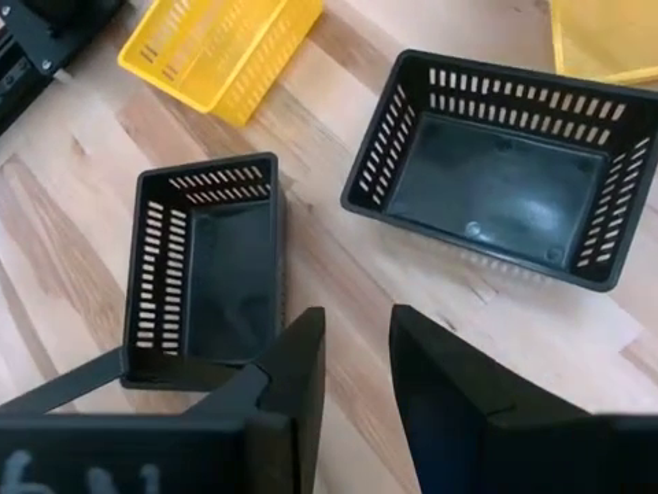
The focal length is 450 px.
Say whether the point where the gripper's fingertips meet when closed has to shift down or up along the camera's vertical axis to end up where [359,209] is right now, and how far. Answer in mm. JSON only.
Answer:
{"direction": "up", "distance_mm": 42}

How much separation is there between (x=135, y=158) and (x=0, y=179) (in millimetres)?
170

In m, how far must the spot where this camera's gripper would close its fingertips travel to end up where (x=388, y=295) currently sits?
0.21

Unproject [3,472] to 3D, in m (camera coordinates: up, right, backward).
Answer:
(-0.018, -0.027, -0.035)

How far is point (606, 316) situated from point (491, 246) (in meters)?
0.08

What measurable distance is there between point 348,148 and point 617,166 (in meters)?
0.18

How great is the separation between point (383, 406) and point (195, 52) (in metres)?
0.34

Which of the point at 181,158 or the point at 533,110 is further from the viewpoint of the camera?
the point at 181,158

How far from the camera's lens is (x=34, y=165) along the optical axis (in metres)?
0.44

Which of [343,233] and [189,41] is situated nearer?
[343,233]

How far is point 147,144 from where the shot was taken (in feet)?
1.32

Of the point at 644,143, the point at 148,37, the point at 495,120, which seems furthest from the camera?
the point at 148,37

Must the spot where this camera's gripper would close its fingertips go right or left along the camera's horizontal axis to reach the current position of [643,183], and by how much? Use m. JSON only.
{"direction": "right", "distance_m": 0.156}

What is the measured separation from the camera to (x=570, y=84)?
251 millimetres

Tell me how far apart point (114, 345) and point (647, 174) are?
387 mm

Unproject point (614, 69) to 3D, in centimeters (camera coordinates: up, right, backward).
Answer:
(11.9, 19.2, -30.4)

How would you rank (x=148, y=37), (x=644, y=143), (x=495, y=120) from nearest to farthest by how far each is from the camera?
(x=644, y=143)
(x=495, y=120)
(x=148, y=37)

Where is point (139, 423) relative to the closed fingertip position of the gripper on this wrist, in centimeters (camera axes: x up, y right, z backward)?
(0.5, -2.2, 7.5)

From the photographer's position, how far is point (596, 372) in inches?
10.52

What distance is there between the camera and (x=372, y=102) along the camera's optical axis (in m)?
0.35

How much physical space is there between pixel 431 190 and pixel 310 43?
0.17 metres

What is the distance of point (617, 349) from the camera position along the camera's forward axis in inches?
10.52

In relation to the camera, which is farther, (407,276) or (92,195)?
(92,195)

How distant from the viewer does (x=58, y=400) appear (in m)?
0.36

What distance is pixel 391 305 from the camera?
1.015 feet

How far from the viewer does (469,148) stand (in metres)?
0.32

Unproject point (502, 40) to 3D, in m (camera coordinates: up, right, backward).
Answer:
(0.152, 0.128, -0.331)
